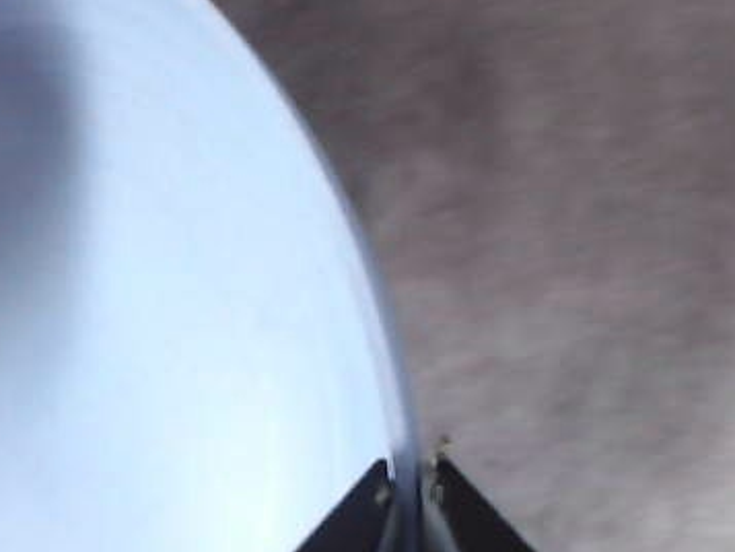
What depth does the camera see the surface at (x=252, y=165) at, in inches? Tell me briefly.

Roughly 6.3 inches.

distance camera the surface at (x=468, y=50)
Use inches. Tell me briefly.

9.3 inches or so.

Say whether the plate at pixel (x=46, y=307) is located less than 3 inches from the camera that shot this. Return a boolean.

false

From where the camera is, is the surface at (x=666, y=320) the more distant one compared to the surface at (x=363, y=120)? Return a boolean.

false

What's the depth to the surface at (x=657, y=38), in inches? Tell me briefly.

Close to 8.4 inches.

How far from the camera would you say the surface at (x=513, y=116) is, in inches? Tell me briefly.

It's about 9.1 inches away.

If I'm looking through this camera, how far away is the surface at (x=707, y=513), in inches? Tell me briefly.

The depth is 8.2 inches.

